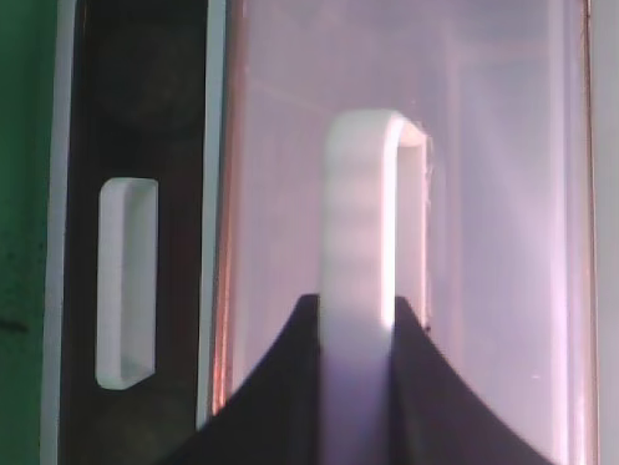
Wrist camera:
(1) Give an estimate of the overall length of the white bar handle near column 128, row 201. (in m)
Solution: Approx. 0.093 metres.
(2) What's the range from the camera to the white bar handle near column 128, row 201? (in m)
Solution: Approx. 0.271 metres.
